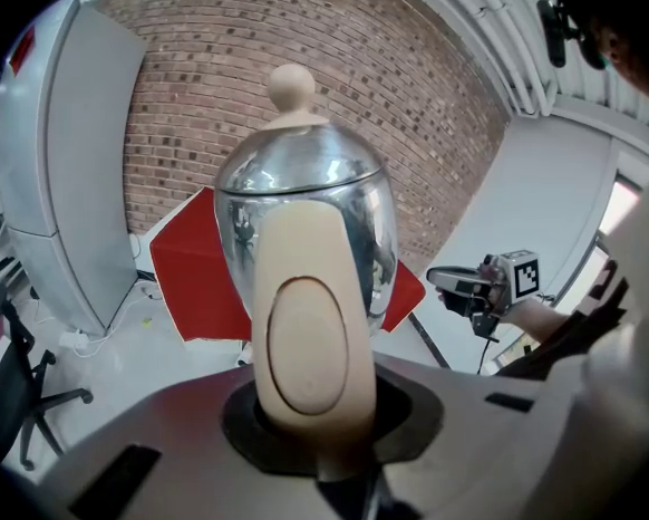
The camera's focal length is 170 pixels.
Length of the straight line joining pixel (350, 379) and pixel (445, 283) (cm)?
That's roughly 25.8 cm.
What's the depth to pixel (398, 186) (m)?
Depth: 1.120 m.
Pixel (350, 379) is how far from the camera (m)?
About 0.062 m.
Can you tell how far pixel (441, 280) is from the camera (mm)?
245 mm.
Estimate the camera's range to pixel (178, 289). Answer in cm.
It's about 44.1 cm away.
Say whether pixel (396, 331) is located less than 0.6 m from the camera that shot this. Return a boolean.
False
